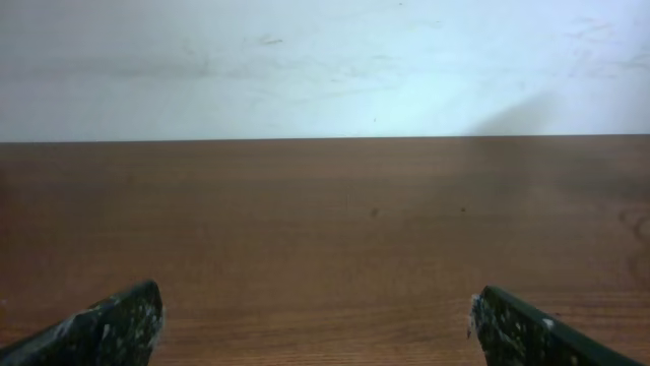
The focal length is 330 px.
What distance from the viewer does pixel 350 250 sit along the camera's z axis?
1.185 ft

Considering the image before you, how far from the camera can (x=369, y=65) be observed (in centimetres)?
56.7

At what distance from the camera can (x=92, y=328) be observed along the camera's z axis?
6.6cm

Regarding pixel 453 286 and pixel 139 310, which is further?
pixel 453 286

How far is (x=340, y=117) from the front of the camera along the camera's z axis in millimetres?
609

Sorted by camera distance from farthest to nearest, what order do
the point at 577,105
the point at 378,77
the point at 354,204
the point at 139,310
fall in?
the point at 577,105
the point at 378,77
the point at 354,204
the point at 139,310

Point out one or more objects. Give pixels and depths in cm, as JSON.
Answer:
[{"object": "white wall", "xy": [325, 61], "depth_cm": 56.1}]

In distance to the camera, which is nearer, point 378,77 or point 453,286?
point 453,286

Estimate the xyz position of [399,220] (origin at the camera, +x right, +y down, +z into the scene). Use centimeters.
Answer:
(9.0, 4.5, 41.0)

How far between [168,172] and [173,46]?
0.687ft

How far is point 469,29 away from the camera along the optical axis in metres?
0.548

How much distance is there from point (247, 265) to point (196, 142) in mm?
342

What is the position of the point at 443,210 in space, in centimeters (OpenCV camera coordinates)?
(15.1, 3.5, 42.7)

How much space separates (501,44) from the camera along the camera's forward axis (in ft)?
1.842

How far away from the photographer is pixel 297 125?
613mm

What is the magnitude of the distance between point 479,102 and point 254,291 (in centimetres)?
52.7

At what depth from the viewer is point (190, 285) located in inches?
12.45

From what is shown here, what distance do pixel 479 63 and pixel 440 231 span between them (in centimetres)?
35.1
